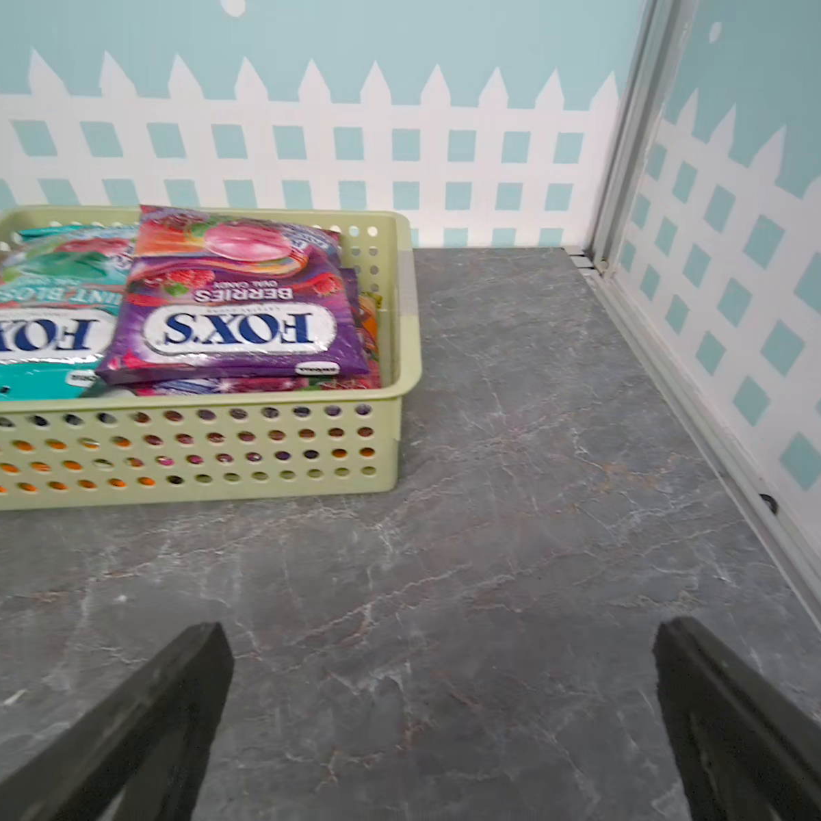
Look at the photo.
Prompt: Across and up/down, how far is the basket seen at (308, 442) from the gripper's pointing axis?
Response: The in-plane displacement from the gripper axis to the basket seen at (308, 442) amounts to 72 mm left and 40 mm down.

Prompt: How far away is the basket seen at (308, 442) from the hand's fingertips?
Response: Measured at the fingertips, my distance to the basket seen at (308, 442) is 166 mm.

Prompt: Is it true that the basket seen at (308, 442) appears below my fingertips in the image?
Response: No.

